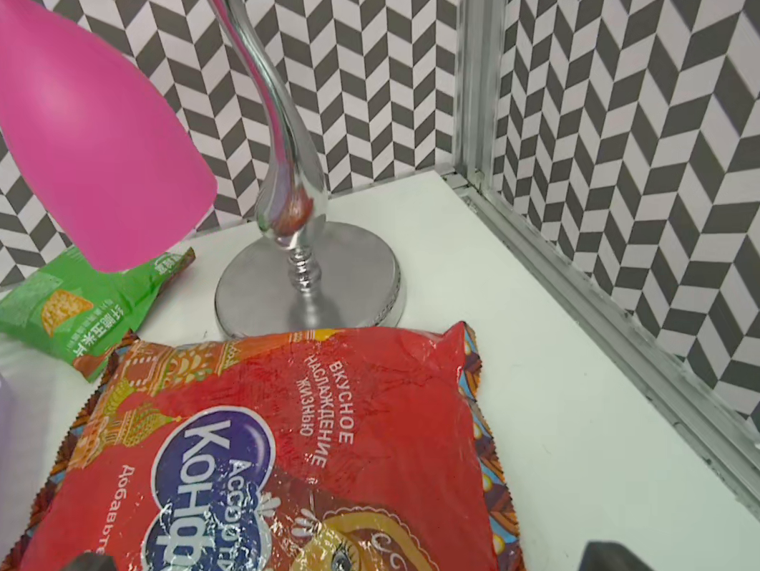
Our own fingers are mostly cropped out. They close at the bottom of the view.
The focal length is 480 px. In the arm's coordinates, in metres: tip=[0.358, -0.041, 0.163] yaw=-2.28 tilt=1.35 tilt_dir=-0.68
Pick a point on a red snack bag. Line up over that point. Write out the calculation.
Red snack bag: at (300, 494)
Going straight down, the gripper lands: below the picture
Offset right in the picture ≈ -0.024 m
Offset up in the picture ≈ 0.073 m
Picture right, in the arm's axes = (cos(yaw), sin(yaw)) = (cos(-2.28), sin(-2.28)) = (-0.651, -0.759)
Picture up, in the arm's axes = (-sin(yaw), cos(yaw)) = (0.759, -0.651)
Move = offset right * picture right + offset up * picture up = -0.024 * (-0.651, -0.759) + 0.073 * (0.759, -0.651) = (0.071, -0.029) m
Target = tip + move = (0.358, -0.041) + (0.071, -0.029) = (0.429, -0.070) m
Length of the move = sqrt(0.071^2 + (-0.029)^2) = 0.077 m
Lined up to begin with (within 0.02 m)? 0.077 >= 0.02, so no
